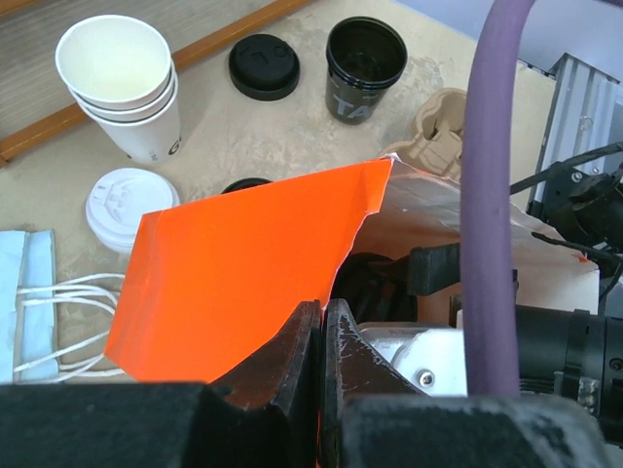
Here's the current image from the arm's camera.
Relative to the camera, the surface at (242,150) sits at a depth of 508 mm.
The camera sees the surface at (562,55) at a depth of 626 mm.
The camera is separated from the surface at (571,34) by 594 mm.
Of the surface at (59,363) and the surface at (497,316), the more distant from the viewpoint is the surface at (59,363).
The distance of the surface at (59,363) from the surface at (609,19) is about 789 mm.
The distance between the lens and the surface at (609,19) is 547 mm.
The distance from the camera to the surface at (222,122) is 517 mm.
